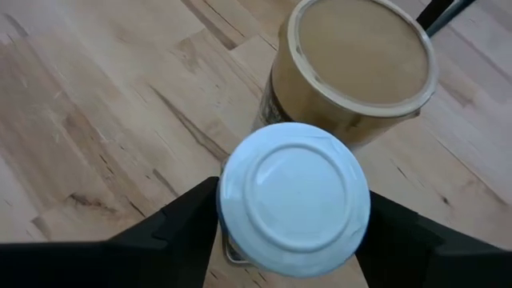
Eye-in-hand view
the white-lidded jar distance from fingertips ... 3.7 centimetres
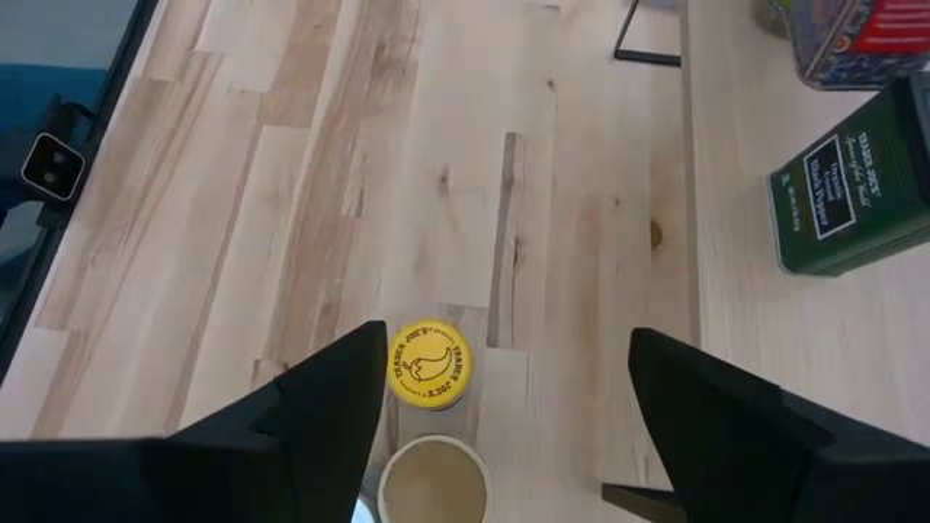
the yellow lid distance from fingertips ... 15.8 centimetres
